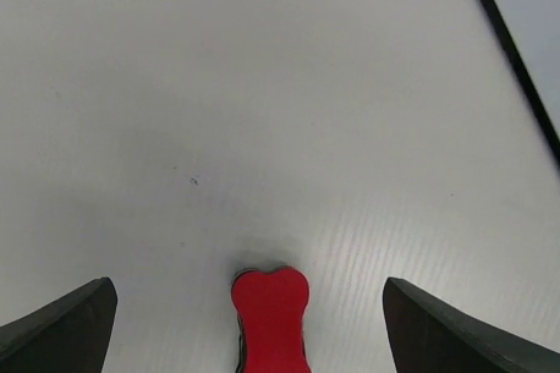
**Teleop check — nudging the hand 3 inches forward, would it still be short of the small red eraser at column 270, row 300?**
no

